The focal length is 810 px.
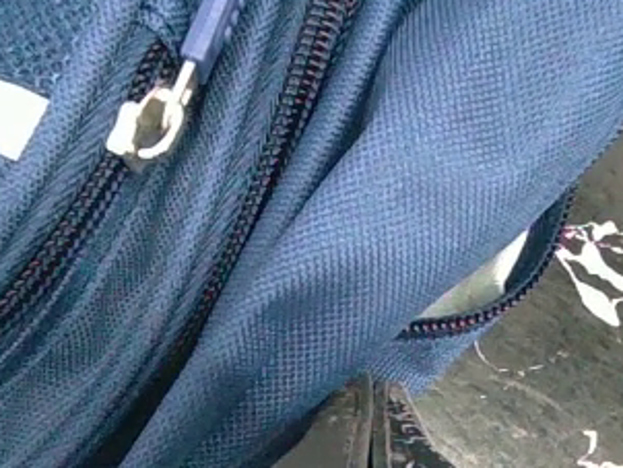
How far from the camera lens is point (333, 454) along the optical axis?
10.1cm

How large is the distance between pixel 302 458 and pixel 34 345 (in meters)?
0.049

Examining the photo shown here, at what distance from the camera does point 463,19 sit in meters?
0.121

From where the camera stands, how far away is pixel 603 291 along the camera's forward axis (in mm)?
231

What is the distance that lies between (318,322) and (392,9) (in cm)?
5.0

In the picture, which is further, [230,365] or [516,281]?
[516,281]

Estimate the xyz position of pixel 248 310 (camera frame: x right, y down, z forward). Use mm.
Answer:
(-9, 11, 117)

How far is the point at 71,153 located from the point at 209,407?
42mm

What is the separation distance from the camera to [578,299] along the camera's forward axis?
23.0 centimetres

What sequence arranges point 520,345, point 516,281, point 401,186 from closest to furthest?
point 401,186 < point 516,281 < point 520,345

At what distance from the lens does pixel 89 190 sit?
12.1cm

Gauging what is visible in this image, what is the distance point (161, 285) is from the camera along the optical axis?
0.126m

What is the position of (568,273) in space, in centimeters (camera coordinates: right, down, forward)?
(7.6, 1.2, 23.3)

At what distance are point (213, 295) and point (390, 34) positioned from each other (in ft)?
0.164

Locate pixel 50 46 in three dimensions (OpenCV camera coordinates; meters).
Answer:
(-0.039, -0.028, 0.127)

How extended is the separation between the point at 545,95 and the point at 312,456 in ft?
0.200

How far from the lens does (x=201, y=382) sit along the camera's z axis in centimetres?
12.0

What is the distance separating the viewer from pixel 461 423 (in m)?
0.217

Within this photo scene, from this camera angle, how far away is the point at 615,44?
116 mm

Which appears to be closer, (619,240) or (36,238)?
(36,238)

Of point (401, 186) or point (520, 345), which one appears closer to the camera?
point (401, 186)

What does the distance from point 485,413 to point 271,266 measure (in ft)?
0.405

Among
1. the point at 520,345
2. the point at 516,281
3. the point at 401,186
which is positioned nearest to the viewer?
the point at 401,186
